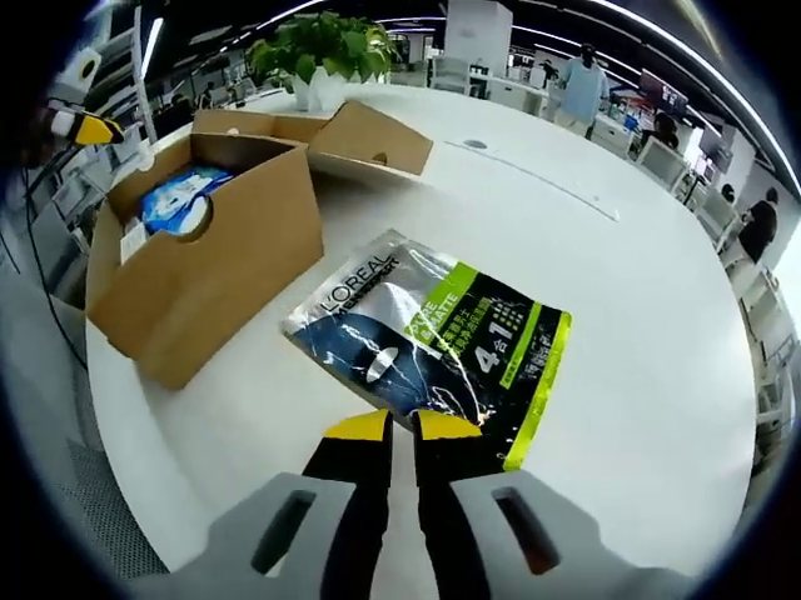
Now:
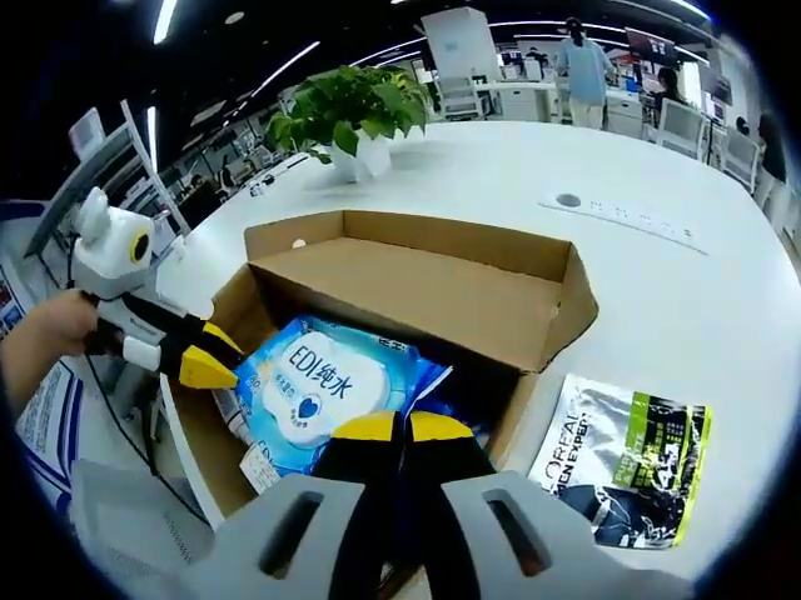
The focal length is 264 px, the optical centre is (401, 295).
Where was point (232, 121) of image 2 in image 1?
[229, 49]
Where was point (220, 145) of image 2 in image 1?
[211, 70]
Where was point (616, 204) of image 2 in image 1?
[523, 158]
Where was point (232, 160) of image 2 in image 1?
[217, 87]
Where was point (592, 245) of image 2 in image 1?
[473, 169]
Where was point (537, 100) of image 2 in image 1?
[526, 102]
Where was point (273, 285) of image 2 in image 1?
[200, 148]
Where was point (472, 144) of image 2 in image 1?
[422, 102]
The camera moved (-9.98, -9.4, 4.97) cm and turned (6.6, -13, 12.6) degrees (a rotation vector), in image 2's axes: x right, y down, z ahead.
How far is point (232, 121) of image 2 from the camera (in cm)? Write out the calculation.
Match in image 1: (229, 49)
Lens distortion: too large to triangulate
Depth ≈ 428.1 cm
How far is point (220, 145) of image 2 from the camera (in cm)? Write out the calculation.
Match in image 1: (211, 70)
Lens distortion: too large to triangulate
Depth ≈ 440.0 cm
